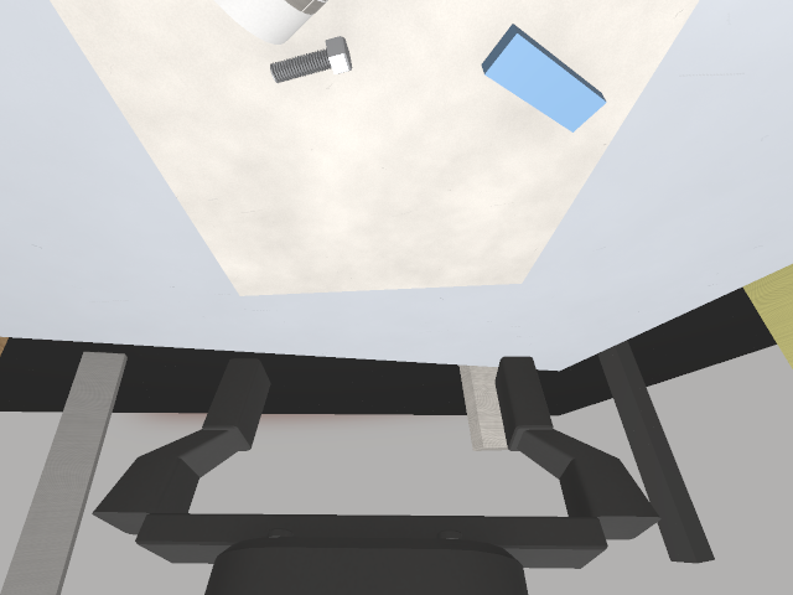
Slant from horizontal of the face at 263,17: 24 degrees
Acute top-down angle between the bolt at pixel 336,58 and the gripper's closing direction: 10 degrees
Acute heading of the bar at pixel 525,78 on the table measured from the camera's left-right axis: 31 degrees
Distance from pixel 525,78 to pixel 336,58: 8.6 cm
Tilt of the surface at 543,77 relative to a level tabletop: 0 degrees
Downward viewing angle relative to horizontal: 29 degrees
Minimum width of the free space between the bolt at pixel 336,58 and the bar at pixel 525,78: 5.9 cm
